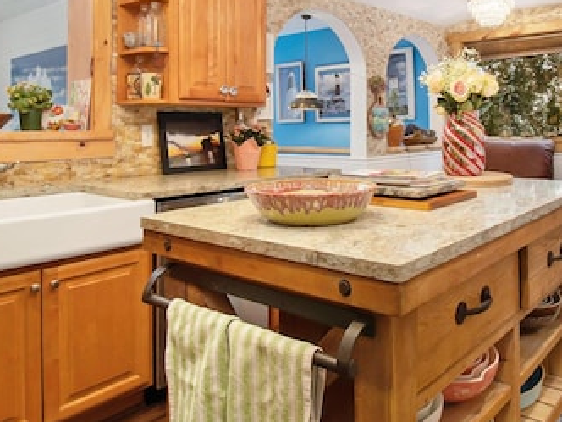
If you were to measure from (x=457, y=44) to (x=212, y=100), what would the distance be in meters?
3.35

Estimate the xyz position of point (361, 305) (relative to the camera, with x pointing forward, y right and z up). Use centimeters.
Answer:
(98, 15, -17)

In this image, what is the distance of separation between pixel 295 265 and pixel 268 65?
2862 millimetres

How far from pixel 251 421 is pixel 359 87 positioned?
4.03 m

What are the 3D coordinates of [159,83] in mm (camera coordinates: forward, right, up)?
(3003, -657, 714)

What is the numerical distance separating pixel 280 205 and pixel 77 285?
4.28ft

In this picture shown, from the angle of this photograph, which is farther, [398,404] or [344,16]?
[344,16]

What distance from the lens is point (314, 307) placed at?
1.11 meters

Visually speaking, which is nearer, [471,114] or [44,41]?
[471,114]

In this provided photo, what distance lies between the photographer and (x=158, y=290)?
1.54 metres

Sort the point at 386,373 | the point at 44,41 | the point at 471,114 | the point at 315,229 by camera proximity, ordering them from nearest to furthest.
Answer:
the point at 386,373, the point at 315,229, the point at 471,114, the point at 44,41

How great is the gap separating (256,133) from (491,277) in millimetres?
2376

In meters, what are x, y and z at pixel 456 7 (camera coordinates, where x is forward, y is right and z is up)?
(4.62, 1.64, 1.90)

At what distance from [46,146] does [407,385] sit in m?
2.41

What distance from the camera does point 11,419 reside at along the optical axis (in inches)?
84.7

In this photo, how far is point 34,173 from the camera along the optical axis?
2839mm

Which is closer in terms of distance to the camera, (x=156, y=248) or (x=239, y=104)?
(x=156, y=248)

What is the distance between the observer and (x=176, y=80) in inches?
117

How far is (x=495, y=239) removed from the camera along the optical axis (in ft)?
4.06

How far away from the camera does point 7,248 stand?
6.64ft

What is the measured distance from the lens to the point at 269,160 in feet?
11.8

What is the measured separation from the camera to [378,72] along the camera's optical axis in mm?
4831

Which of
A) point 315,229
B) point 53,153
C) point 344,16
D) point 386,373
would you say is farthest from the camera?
point 344,16
